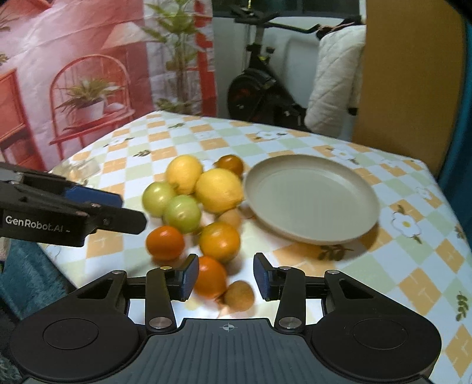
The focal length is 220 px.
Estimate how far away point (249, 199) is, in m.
0.28
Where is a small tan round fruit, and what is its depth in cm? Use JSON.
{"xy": [239, 296], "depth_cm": 18.2}
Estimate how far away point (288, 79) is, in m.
1.30
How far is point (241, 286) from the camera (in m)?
0.19
